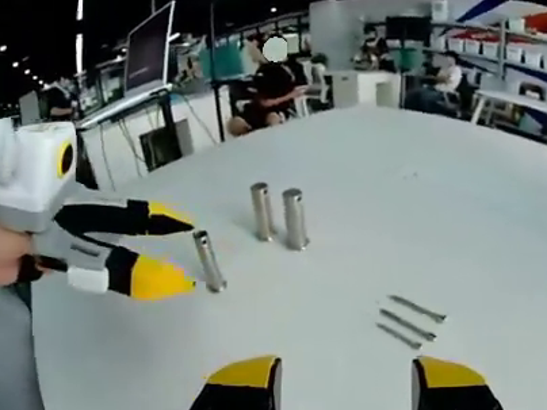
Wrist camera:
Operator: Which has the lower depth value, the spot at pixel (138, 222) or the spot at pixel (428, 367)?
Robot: The spot at pixel (428, 367).
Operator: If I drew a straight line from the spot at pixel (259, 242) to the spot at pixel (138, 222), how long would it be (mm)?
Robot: Around 140 millimeters.
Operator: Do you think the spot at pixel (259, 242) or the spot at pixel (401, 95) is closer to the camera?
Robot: The spot at pixel (259, 242).
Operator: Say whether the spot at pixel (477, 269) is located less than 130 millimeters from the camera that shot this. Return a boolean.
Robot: False
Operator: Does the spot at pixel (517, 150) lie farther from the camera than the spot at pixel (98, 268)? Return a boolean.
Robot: True
